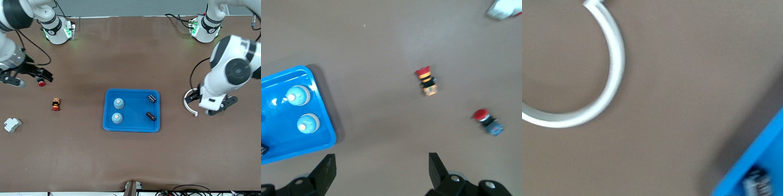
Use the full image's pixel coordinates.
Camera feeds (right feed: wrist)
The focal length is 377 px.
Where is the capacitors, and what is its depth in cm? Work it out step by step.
Location: (760, 189)
Endpoints: (745, 194), (771, 188)
Size in pixels = sqrt((771 - 745)^2 + (194 - 188)^2) = 27 px
Actual size ≈ 3.0 cm
Distance from the camera = focal length * actual size / size in pixels = 377 * 3.0 / 27 = 41.9 cm
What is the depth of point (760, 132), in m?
0.425
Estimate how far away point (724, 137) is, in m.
0.433
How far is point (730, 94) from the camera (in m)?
0.417
